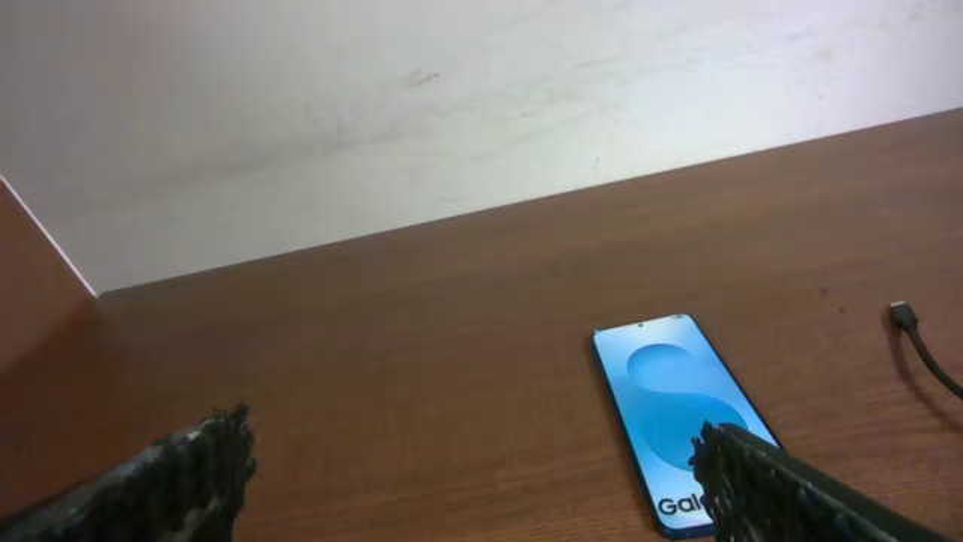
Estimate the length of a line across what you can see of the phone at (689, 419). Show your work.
Physical span ≈ 7.4 cm
Edges: (629, 441), (749, 399)
Span in pixels = √((749 - 629)² + (441 - 399)²) = 127 px
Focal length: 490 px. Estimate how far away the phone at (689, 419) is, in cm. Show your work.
Distance = focal length · physical span / span in pixels = 490 · 7.4 / 127 = 28.6 cm
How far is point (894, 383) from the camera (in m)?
0.280
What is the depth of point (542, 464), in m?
0.287
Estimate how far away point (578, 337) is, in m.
0.376
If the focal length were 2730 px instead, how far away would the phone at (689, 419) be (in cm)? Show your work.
Distance = focal length · physical span / span in pixels = 2730 · 7.4 / 127 = 159.1 cm
